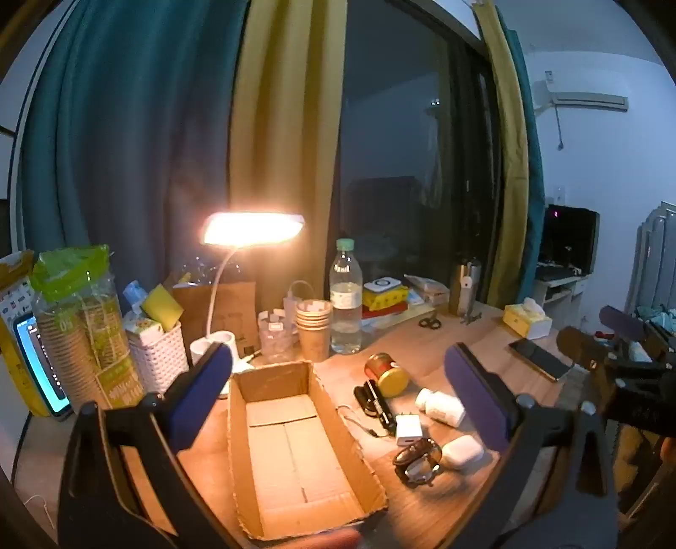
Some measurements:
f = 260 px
Point (331, 366) lies at roughly 0.482 meters from the camera.
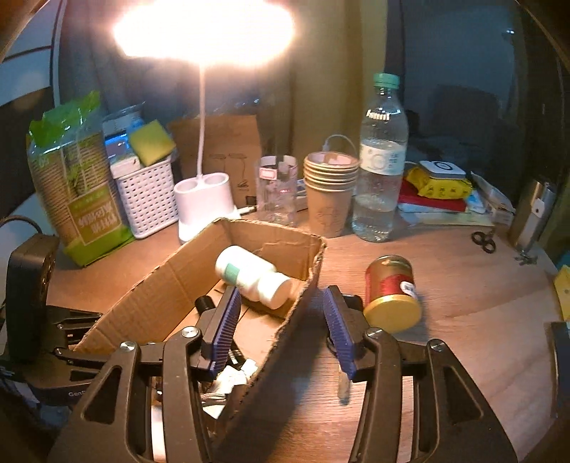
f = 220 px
Point (177, 81) lies at roughly 0.342 meters from the camera.
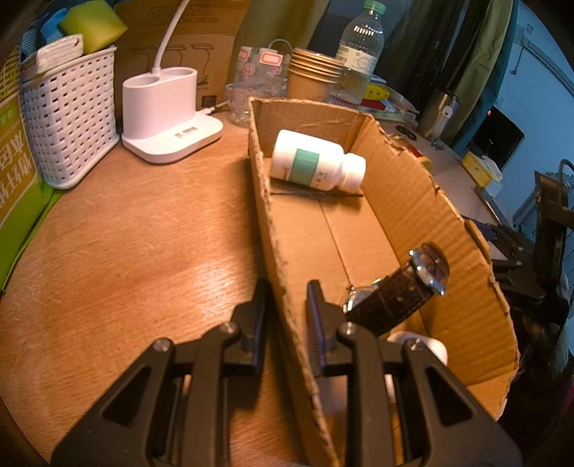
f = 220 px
Point (360, 197) lies at roughly 0.207 meters from the camera.
